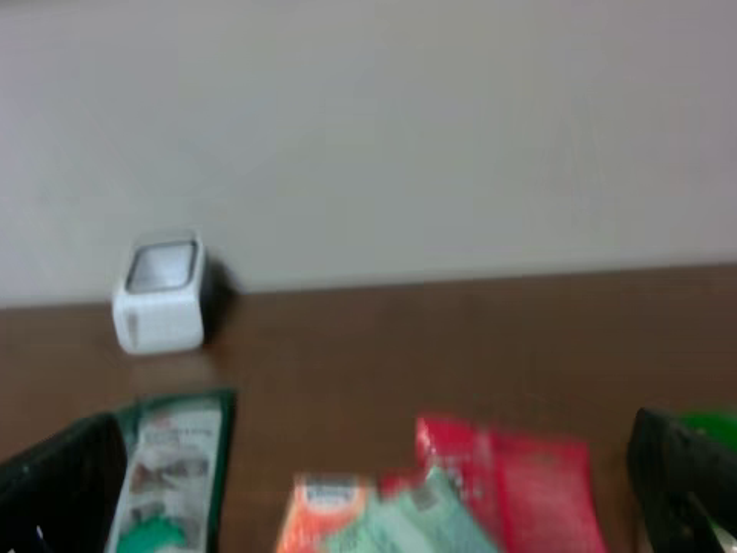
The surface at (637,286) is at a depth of 57.8 cm.
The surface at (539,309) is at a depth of 54.7 cm.
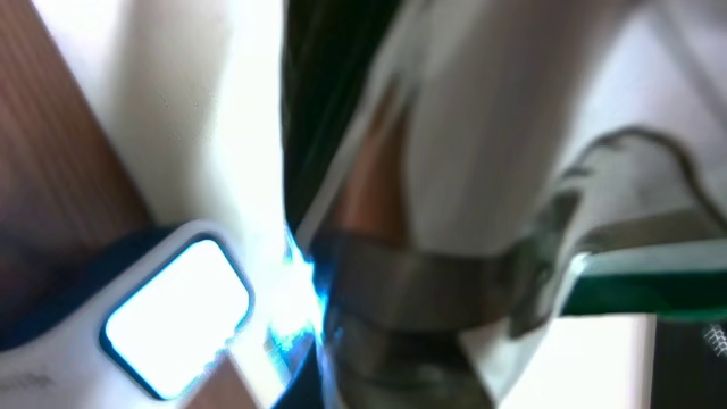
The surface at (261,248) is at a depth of 28.0 cm.
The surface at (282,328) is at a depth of 31.6 cm.
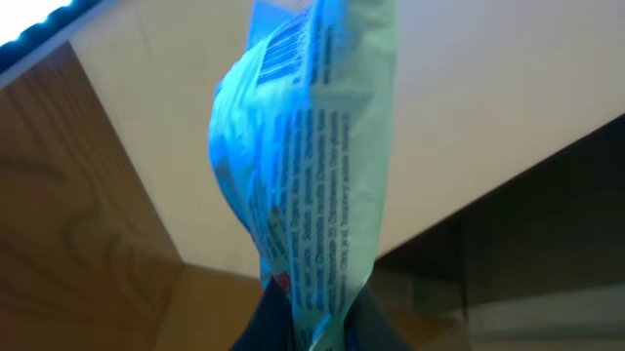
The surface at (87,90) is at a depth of 24.0 cm.
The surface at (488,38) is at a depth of 15.8 cm.
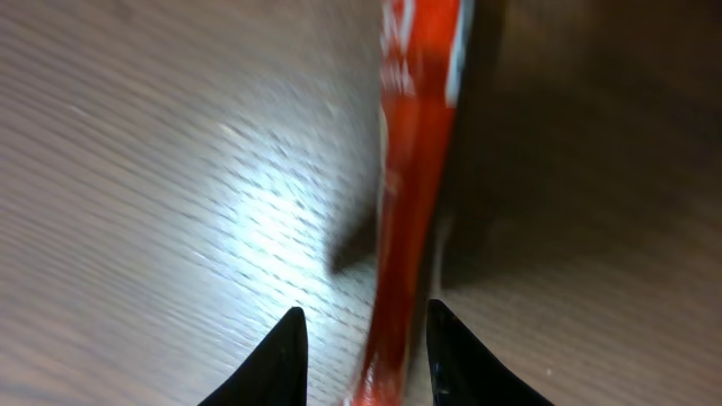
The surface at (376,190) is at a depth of 9.8 cm.
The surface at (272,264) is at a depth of 11.0 cm.
